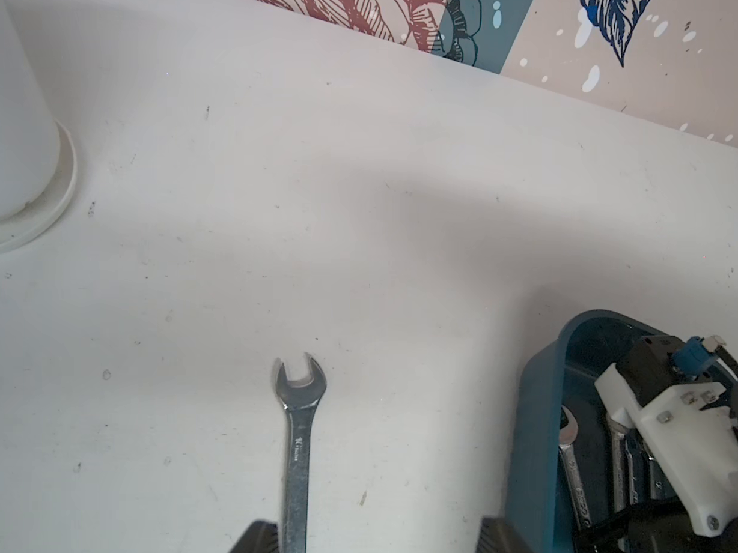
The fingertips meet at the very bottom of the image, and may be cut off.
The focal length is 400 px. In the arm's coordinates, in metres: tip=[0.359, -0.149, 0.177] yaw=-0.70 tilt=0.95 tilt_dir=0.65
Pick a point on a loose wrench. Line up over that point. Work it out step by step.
Loose wrench: pixel (297, 471)
Spot straight below the gripper: (300, 522)
Offset right in the picture ≈ -0.004 m
Offset up in the picture ≈ 0.027 m
Picture right, in the arm's axes = (cos(yaw), sin(yaw)) = (cos(-0.70), sin(-0.70)) = (0.765, -0.644)
Picture up, in the arm's axes = (-sin(yaw), cos(yaw)) = (0.644, 0.765)
Move = offset right × picture right + offset up × picture up = -0.004 × (0.765, -0.644) + 0.027 × (0.644, 0.765) = (0.014, 0.023) m
Target = tip + move = (0.359, -0.149) + (0.014, 0.023) = (0.373, -0.126) m
Length of the move = √(0.014² + 0.023²) = 0.027 m
Lined up before the move (within 0.02 m)? 0.027 ≥ 0.02, so no
